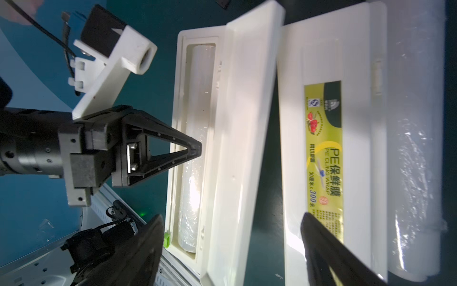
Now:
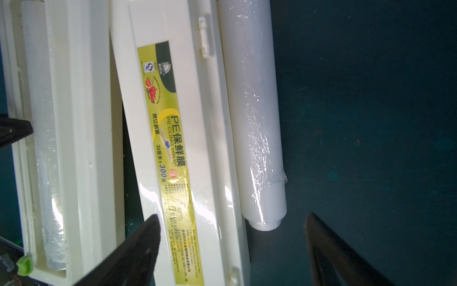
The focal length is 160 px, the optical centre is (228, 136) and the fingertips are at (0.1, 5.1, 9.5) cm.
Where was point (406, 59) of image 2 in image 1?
out of view
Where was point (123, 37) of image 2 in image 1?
[291, 75]
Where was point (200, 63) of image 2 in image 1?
[373, 101]
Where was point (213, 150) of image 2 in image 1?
[374, 188]
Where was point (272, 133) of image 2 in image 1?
[437, 176]
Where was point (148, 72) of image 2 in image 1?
[312, 107]
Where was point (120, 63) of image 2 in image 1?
[284, 97]
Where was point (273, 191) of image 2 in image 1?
[427, 241]
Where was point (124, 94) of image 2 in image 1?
[283, 123]
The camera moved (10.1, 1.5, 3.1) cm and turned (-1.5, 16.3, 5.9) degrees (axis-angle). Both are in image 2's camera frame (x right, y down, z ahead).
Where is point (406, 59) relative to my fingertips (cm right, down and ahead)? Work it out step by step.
Same point in image 1: out of view, so can't triangulate
Depth: about 17.6 cm
Right of the camera: about 19.7 cm
Down from the camera: about -7.9 cm
From the fingertips = (right, down, depth) - fingertips = (19.7, -7.9, 17.6) - (0.1, 5.1, 9.5) = (19.6, -13.0, 8.1) cm
Would the fingertips close on that exact spot? no
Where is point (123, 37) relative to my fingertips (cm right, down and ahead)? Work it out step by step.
Same point in image 1: (291, 75)
Lens distortion: small
With the camera's turn undone = (291, 75) rotated by (1.5, -16.3, -5.9) degrees = (237, 70)
Parallax in x = 237 - 123 = 114 px
Pixels from centre = 237 - 228 = 9 px
Depth = (focal length * move right - pixels from centre * move ahead) / parallax = (160 * 10.1 - 9 * 3.1) / 114 = (1616 - 27.9) / 114 = 1588.1 / 114 = 13.9 cm
Right of the camera: about -9.1 cm
Down from the camera: about -8.1 cm
From the fingertips = (right, down, depth) - fingertips = (-9.1, -8.1, 13.9) - (0.1, 5.1, 9.5) = (-9.2, -13.2, 4.4) cm
Would the fingertips close on that exact spot? no
